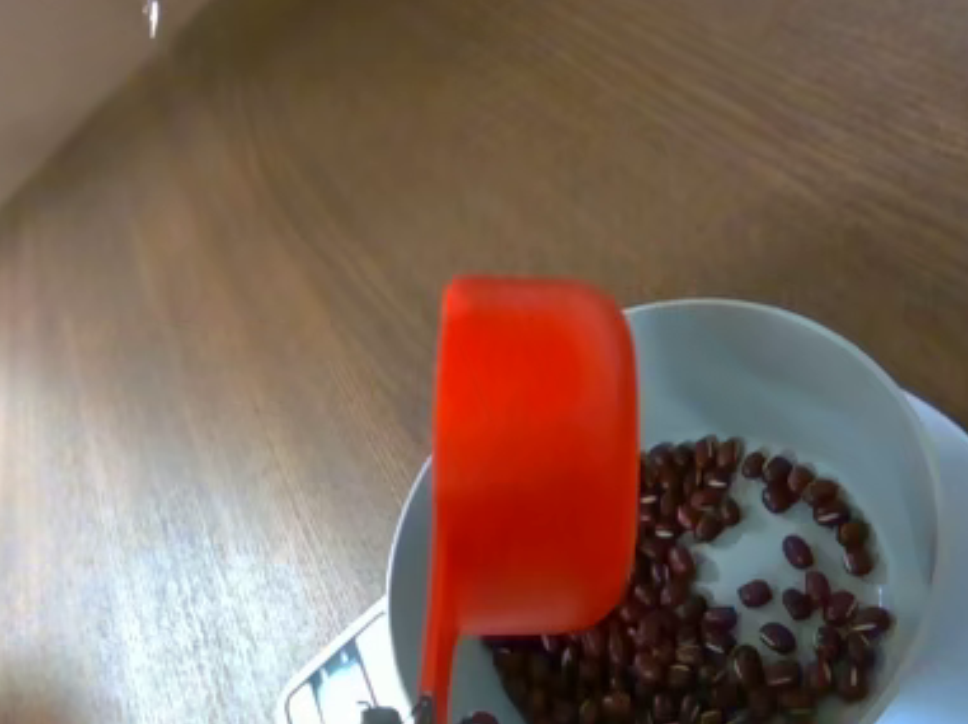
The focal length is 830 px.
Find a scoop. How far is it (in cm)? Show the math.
Location: (534, 448)
Edge pixels: (432, 504), (637, 515)
Apparent size = √((637 - 432)² + (515 - 504)²) = 205 px
True size ≈ 2.5 cm
Distance = focal length · true size / apparent size = 830 · 2.5 / 205 = 10.1 cm
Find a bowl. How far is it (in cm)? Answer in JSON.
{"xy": [753, 377], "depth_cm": 19.7}
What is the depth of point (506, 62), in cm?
46.0
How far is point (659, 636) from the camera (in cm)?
19.7
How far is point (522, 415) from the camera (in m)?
0.096
